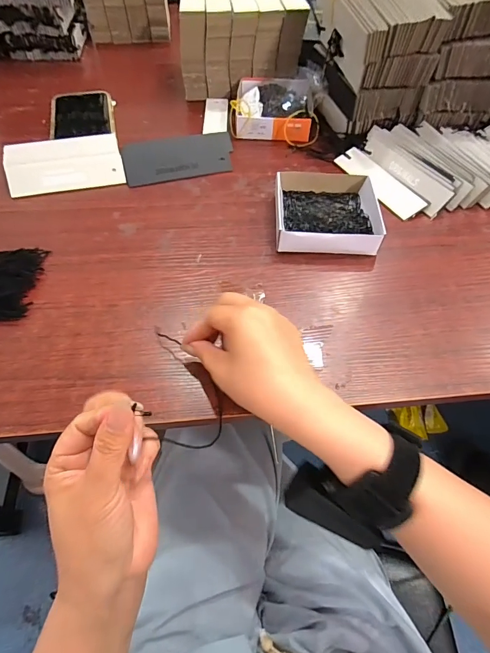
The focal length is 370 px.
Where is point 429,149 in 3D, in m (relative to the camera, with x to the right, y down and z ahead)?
(0.222, -0.213, 0.441)

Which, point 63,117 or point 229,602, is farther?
point 63,117

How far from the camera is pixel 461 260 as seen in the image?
0.37 meters

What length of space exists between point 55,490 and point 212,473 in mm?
192

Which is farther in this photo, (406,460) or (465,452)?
(465,452)

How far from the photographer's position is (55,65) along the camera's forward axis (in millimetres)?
596

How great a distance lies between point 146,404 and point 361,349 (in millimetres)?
183

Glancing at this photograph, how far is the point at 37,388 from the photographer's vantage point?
0.29 metres

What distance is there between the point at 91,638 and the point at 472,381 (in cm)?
31.3

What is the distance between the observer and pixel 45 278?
34.9cm

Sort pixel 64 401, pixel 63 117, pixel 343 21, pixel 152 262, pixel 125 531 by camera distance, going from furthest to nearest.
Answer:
pixel 63 117 → pixel 343 21 → pixel 152 262 → pixel 64 401 → pixel 125 531

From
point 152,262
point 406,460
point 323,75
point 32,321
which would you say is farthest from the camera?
point 323,75

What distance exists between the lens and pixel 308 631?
0.32 metres

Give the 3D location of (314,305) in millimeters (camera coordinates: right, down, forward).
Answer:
(63, -19, 334)

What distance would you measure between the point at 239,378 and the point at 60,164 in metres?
0.35

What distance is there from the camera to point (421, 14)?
375 millimetres

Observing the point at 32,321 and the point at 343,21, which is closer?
the point at 32,321

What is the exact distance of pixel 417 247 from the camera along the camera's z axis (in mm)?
380

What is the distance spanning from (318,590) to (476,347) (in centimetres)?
27.1

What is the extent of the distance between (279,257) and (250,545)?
11.25 inches

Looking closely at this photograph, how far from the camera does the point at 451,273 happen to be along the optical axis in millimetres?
356

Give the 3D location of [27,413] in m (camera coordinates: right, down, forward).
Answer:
(-0.165, 0.066, 0.279)

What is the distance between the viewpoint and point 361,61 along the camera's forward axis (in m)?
0.40
